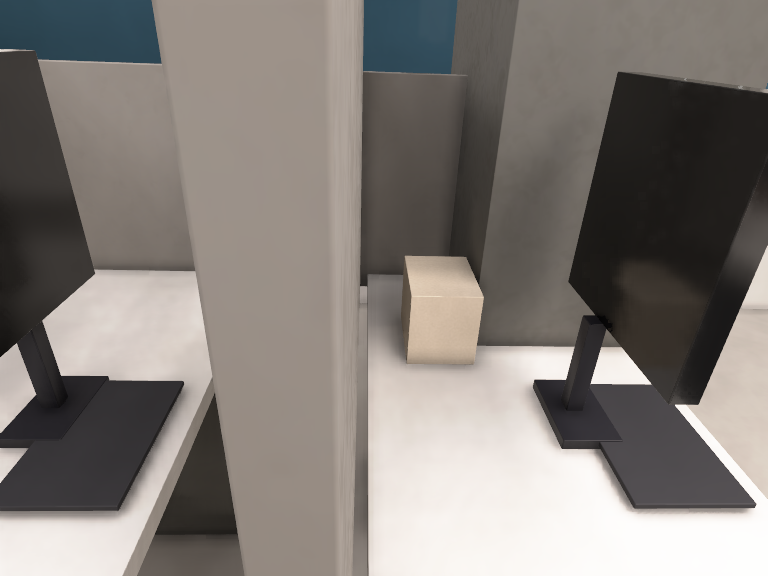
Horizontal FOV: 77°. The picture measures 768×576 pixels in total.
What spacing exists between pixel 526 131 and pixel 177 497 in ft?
4.035

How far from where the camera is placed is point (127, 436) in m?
0.768

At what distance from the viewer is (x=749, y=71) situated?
2.683 feet

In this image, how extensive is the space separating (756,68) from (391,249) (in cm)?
83.8

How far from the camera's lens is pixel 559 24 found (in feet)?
2.546

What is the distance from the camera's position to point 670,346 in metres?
0.599

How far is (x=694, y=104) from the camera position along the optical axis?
0.563 meters

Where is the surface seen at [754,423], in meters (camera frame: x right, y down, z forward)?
(1.407, 0.514, 1.835)

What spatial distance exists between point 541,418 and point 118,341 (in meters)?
0.870

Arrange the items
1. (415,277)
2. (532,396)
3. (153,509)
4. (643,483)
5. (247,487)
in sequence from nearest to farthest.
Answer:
(247,487), (153,509), (643,483), (532,396), (415,277)

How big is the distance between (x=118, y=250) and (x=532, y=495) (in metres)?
1.179

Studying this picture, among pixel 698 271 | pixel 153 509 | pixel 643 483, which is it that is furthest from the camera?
pixel 643 483

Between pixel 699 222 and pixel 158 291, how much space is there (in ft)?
3.793

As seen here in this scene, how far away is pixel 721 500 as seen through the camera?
69.8 centimetres

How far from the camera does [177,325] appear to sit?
109.2 cm

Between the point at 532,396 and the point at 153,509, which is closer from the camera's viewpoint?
the point at 153,509

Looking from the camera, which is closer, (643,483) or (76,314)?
(643,483)

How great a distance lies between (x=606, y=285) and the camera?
75.9 centimetres

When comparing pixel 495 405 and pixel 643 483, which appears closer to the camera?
pixel 643 483

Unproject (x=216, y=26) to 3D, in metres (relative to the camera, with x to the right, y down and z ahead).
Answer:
(-0.038, -0.059, 0.109)

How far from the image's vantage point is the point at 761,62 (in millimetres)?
812

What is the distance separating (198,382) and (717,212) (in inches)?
33.72

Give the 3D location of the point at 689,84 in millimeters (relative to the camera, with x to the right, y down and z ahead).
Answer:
(361, -241, 572)
